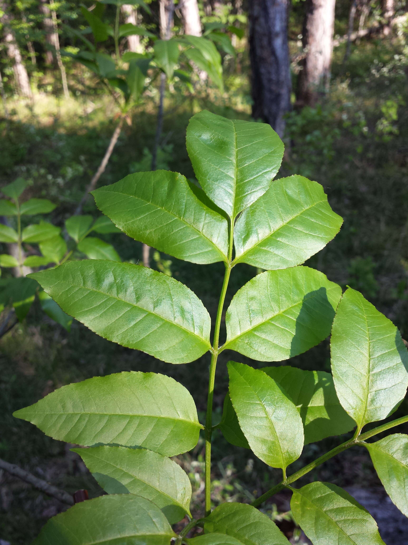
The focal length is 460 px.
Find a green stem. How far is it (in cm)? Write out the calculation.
Position in the image: (214, 368)
Edge pixels: (207, 514), (231, 222)
Size in pixels = √((231 - 207)² + (514 - 222)²) = 293 px
Real size ≈ 15.1 cm
Depth = focal length · real size / size in pixels = 460 · 15.1 / 293 = 23.7 cm
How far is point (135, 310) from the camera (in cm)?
23.0
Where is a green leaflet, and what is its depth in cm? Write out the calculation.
Position in the image: (119, 413)
Edge pixels: (15, 412), (196, 415)
Size in pixels = √((196 - 15)² + (415 - 412)²) = 181 px
Real size ≈ 8.9 cm
Depth = focal length · real size / size in pixels = 460 · 8.9 / 181 = 22.6 cm
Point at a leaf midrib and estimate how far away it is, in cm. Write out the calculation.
Position in the image: (139, 307)
Edge pixels: (61, 281), (209, 345)
Size in pixels = √((209 - 61)² + (345 - 281)²) = 161 px
Real size ≈ 8.1 cm
Depth = focal length · real size / size in pixels = 460 · 8.1 / 161 = 23.1 cm
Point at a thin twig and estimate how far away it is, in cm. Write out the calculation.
Position in the image: (101, 166)
Edge pixels: (77, 214), (123, 117)
Size in pixels = √((123 - 77)² + (214 - 117)²) = 107 px
Real size ≈ 15.0 cm
Depth = focal length · real size / size in pixels = 460 · 15.0 / 107 = 64.5 cm
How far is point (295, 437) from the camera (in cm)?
23.0
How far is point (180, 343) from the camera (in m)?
0.231
